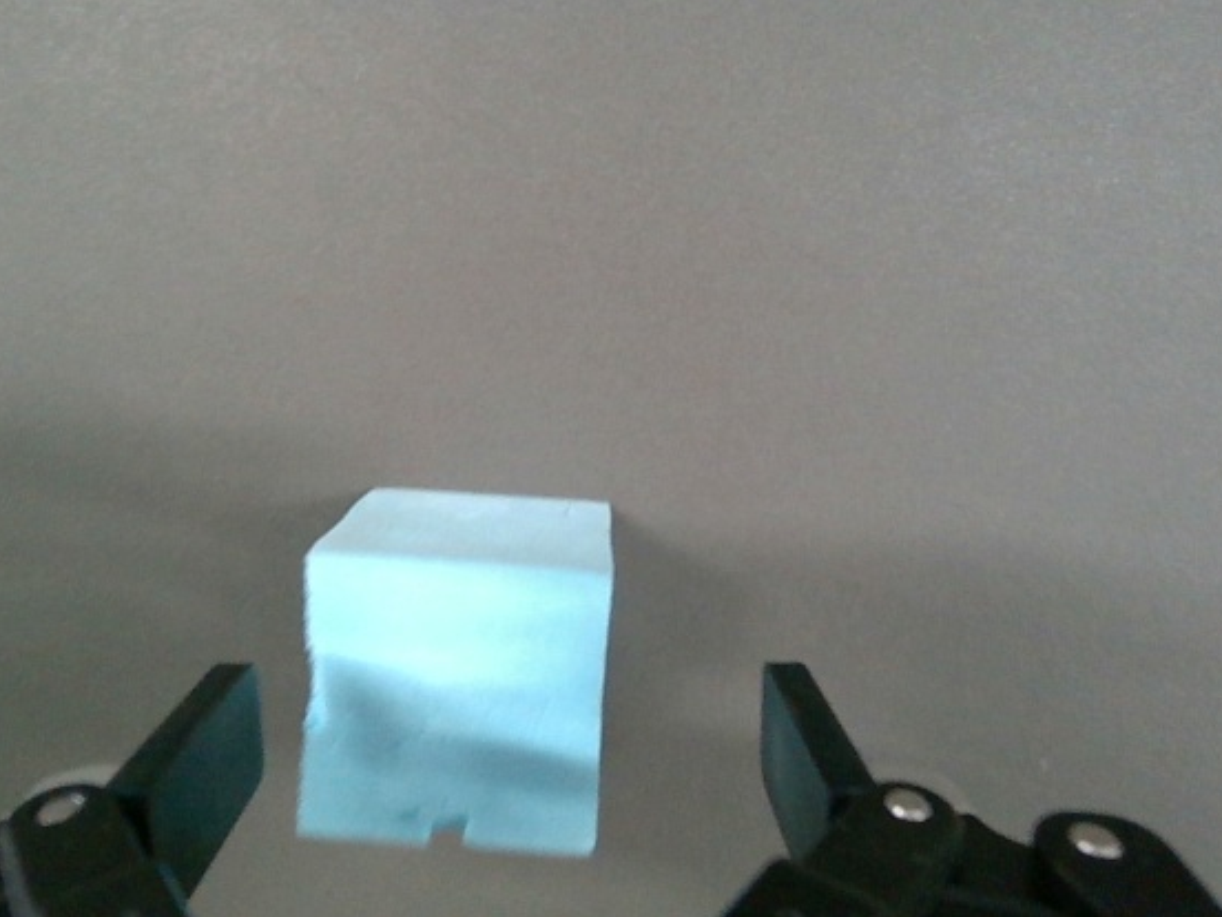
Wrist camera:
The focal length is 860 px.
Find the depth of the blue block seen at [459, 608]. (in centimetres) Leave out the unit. 17
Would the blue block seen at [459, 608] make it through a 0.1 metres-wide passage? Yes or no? Yes
